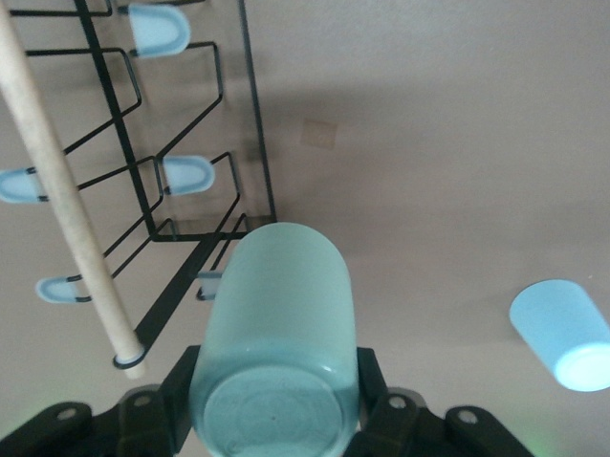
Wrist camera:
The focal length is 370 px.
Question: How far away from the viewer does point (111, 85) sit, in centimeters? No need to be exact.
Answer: Estimated at 32 centimeters.

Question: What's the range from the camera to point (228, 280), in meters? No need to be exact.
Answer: I'd say 0.17 meters.

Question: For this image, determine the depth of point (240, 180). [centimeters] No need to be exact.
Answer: 35 centimeters from the camera.

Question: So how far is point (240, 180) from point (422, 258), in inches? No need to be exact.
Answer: 8 inches

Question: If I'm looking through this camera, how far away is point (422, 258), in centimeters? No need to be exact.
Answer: Somewhere near 37 centimeters.

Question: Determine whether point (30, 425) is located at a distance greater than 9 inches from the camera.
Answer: no

